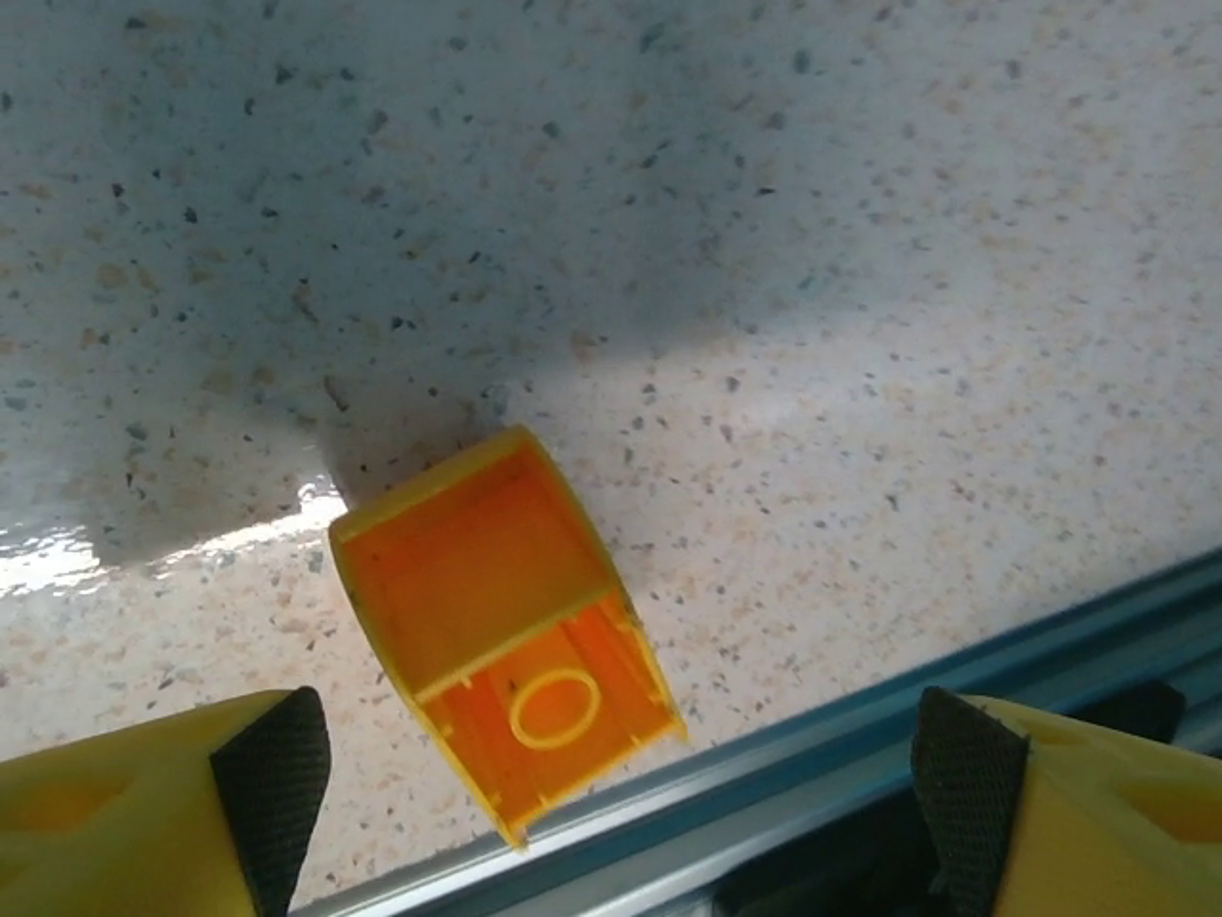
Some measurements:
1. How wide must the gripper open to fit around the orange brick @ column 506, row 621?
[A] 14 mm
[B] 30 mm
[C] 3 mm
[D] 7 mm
B
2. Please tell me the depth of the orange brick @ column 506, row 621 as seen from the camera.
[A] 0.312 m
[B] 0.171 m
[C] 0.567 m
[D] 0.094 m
D
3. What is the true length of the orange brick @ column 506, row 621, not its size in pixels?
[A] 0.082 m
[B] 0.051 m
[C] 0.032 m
B
